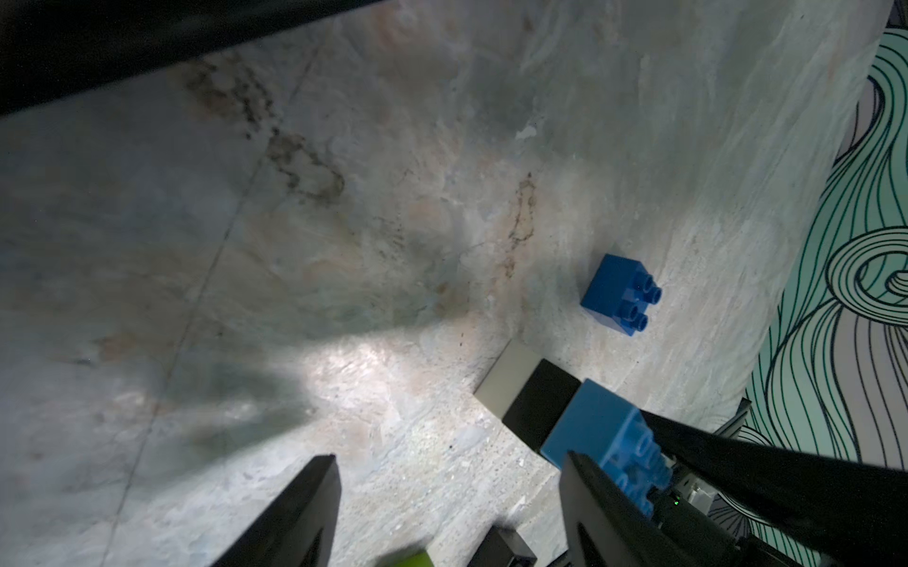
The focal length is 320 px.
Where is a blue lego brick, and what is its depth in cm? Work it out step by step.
Location: (622, 290)
Edges: (593, 279), (647, 306)
Apparent span = sqrt((647 - 593)^2 + (306 - 279)^2) = 60 px
Physical span ≈ 3.4 cm
Distance from the camera = focal length * physical span / apparent span = 320 * 3.4 / 60 = 18.1 cm
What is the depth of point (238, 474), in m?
0.101
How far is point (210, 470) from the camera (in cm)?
9.6
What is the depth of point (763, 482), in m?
0.111
